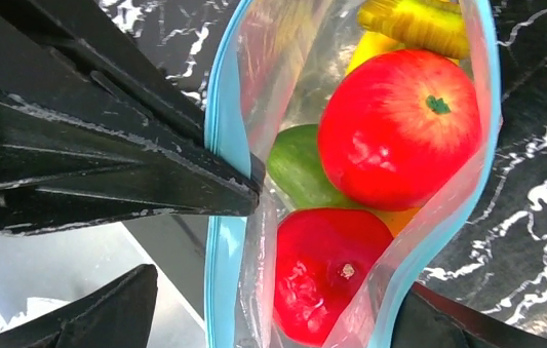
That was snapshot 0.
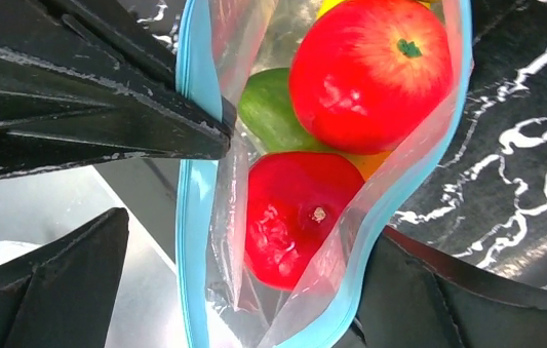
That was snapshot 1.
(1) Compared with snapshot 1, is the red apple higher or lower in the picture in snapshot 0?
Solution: Lower
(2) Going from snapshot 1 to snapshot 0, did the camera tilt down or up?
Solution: Up
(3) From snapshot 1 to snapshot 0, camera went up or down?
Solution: Up
